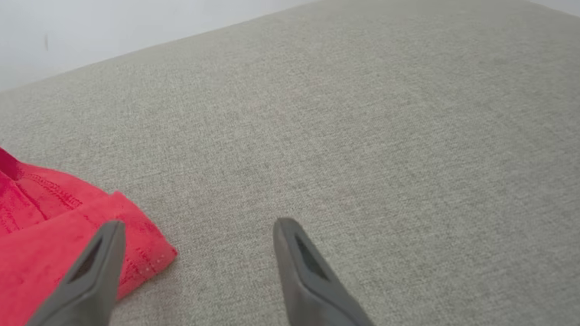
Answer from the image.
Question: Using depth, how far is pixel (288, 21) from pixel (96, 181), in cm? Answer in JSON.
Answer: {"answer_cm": 25.2}

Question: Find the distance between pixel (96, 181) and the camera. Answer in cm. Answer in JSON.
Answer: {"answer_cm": 19.1}

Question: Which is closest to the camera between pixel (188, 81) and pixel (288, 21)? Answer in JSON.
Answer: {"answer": "pixel (188, 81)"}

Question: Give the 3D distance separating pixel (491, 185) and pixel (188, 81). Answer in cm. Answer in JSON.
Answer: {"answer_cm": 20.3}

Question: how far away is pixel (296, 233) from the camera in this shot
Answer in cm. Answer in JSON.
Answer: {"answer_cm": 10.4}

